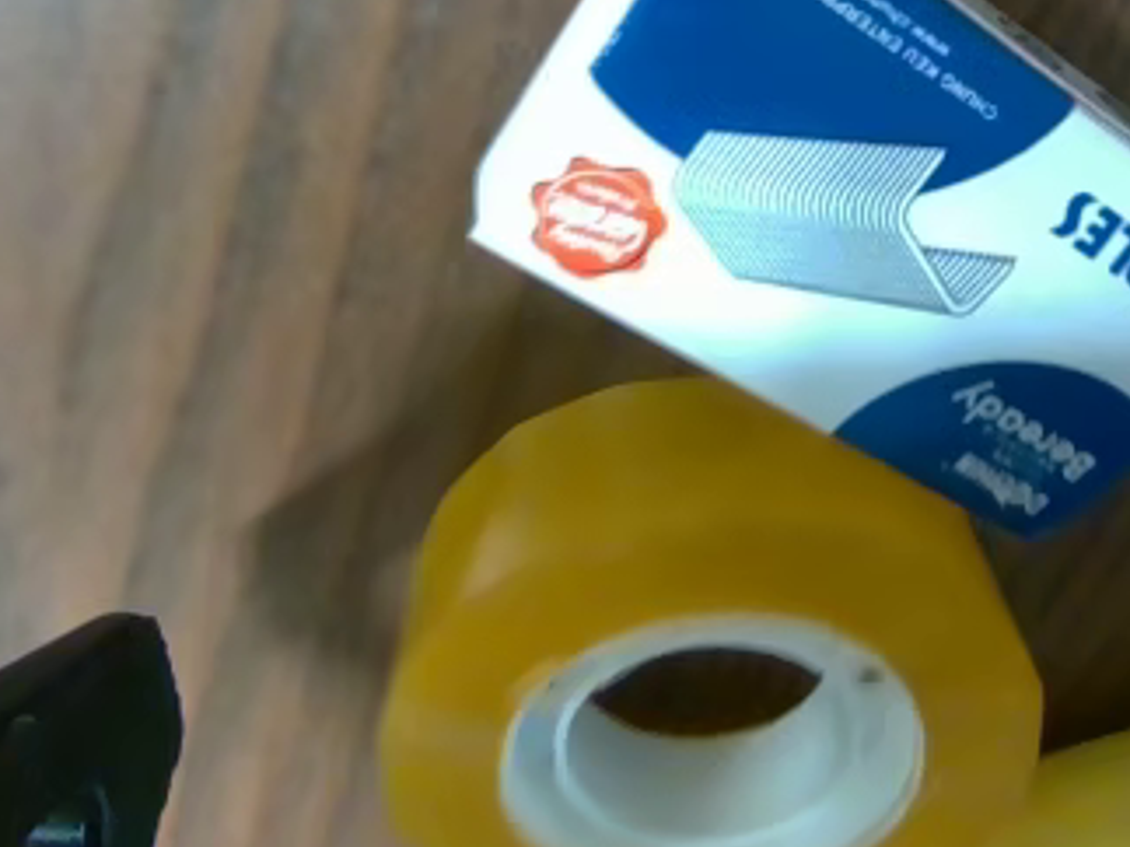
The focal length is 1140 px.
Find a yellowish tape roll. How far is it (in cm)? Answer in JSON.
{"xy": [666, 526], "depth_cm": 8.5}
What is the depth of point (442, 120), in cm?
8.5
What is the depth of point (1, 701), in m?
0.076
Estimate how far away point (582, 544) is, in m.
0.086
